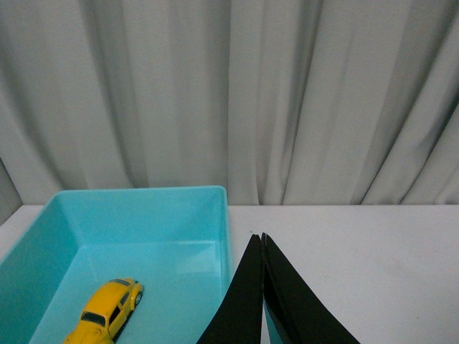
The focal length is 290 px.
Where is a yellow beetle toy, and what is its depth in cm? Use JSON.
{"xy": [105, 310], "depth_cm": 31.0}
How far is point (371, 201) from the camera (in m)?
0.556
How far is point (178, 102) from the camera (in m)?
0.425
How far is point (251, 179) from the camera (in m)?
0.501
